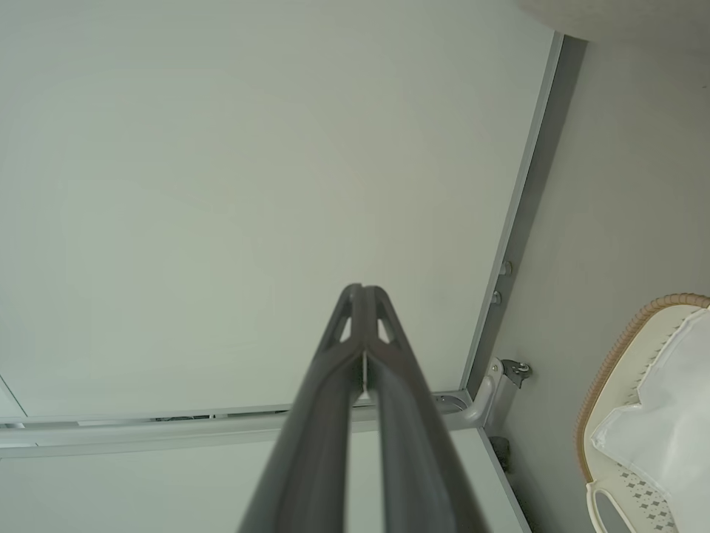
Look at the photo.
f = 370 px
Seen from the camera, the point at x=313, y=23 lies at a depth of 60 cm.
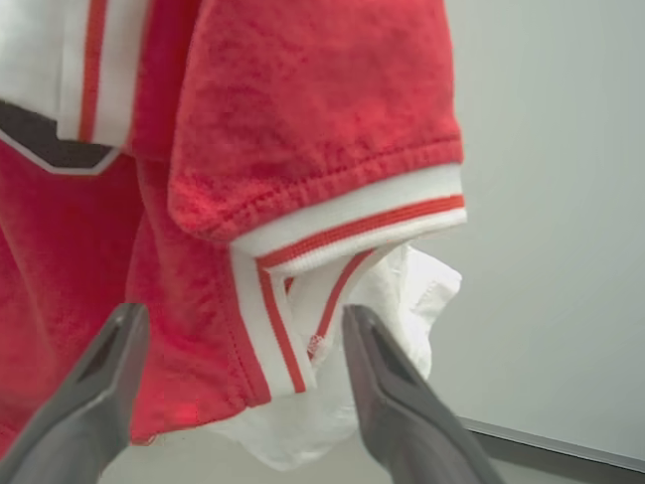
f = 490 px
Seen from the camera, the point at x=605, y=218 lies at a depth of 63 cm.
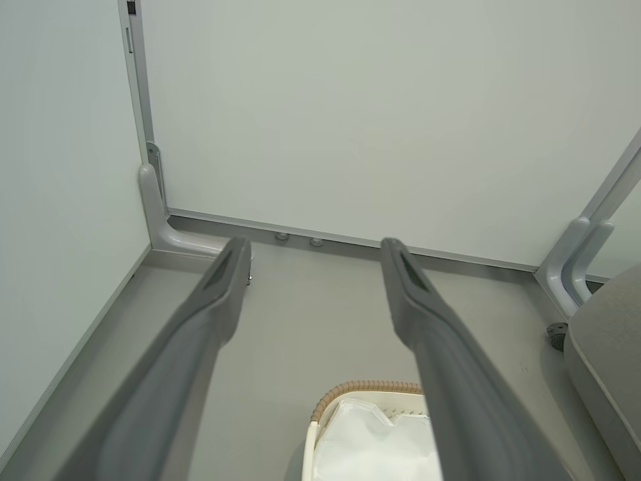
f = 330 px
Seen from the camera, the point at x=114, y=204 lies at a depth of 53 cm.
